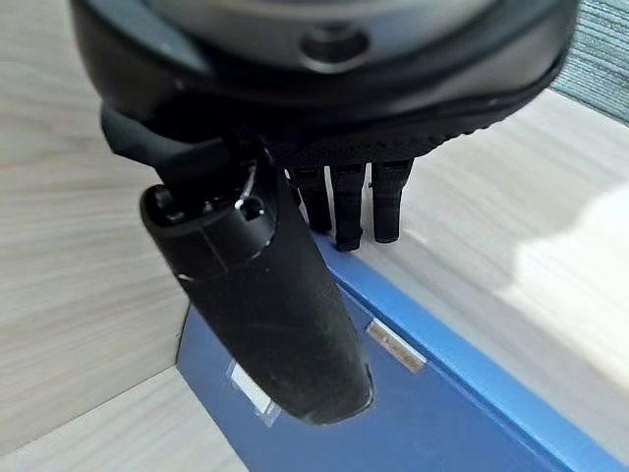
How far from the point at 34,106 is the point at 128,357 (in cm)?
21.9

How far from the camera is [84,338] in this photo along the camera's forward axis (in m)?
0.211

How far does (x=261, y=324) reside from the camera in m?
0.066

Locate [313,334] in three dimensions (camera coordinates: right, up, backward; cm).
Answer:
(0.0, -2.2, -7.3)

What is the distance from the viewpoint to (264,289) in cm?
6.3

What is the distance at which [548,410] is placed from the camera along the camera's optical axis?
13.7 cm

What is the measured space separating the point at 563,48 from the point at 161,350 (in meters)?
0.333

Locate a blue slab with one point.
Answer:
(412, 413)

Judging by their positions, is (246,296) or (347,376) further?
(347,376)

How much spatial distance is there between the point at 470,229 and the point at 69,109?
195 millimetres

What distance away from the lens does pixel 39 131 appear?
114mm

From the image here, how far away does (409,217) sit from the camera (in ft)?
0.587

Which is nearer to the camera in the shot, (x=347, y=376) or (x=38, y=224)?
(x=347, y=376)

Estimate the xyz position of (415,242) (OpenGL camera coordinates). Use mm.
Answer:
(60, 2, -176)

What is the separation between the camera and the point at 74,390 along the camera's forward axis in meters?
0.238

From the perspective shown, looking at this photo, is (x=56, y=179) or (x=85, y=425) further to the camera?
(x=85, y=425)

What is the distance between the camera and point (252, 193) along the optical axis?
57mm
